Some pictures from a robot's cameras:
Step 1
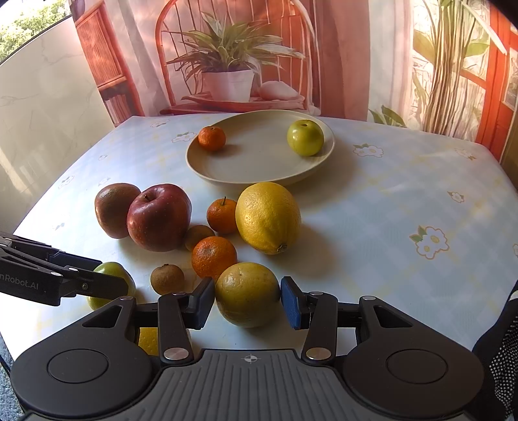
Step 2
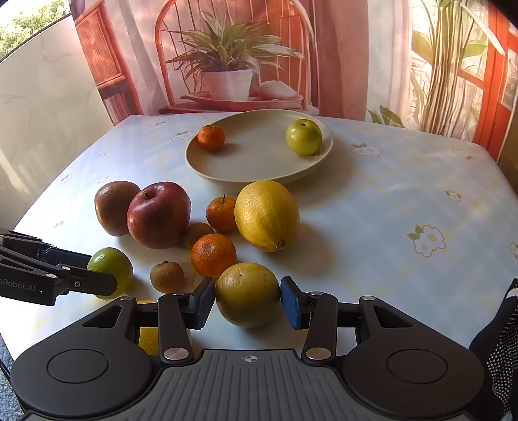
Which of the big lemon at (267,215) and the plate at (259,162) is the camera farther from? The plate is the farther one.
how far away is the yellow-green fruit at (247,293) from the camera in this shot The yellow-green fruit at (247,293) sits about 5.0 in away.
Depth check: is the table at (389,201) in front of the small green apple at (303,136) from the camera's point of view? Yes
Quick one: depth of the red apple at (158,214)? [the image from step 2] About 7.7 in from the camera.
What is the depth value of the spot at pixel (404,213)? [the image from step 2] Estimated at 8.5 in.
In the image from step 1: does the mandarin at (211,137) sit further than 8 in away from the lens Yes
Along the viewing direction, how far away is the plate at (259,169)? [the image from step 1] The camera is 11.5 in from the plate at (259,169).
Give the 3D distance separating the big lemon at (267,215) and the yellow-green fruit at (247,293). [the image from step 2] I'd say 2.8 in.
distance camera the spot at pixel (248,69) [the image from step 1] Depth: 18.3 in.
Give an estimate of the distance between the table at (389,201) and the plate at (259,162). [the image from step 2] Straight line: 6.5 in.
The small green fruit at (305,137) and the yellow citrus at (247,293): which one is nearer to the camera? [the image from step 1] The yellow citrus is nearer.
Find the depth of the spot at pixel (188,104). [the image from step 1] That's 24.0 in.
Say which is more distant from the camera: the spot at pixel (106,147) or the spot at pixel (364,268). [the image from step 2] The farther one is the spot at pixel (106,147).
